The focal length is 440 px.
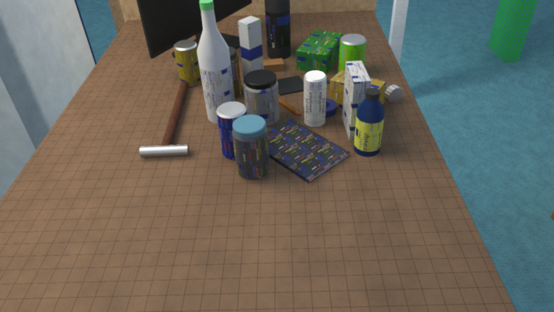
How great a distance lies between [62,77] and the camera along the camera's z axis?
6.327 ft

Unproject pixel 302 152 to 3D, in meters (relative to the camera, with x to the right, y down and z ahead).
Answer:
(0.057, -0.008, 1.000)

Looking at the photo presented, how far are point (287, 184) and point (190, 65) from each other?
1.670 ft

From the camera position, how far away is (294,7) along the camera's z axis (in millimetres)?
1692

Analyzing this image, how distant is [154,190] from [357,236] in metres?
0.435

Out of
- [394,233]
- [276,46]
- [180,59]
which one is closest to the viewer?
[394,233]

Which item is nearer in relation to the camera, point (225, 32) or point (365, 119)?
point (365, 119)

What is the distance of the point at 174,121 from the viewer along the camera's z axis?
109.9 cm

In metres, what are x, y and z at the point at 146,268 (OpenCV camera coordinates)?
(-0.231, 0.199, 0.775)

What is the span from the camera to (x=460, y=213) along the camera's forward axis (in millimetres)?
847

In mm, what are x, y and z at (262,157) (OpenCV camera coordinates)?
(-30, 3, 914)

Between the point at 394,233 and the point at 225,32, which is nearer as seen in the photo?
the point at 394,233

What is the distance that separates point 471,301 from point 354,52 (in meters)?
0.746

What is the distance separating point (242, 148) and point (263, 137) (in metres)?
0.049

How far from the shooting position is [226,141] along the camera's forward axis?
969mm

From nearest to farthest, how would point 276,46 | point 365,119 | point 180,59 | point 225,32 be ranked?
point 365,119 → point 180,59 → point 276,46 → point 225,32

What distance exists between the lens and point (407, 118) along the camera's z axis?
1108 mm

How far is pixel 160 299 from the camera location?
2.379 feet

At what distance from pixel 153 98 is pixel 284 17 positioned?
456 mm

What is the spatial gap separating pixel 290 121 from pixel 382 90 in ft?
0.798

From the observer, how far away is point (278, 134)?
41.70 inches

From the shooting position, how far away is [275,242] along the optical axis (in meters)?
0.810

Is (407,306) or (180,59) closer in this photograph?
(407,306)
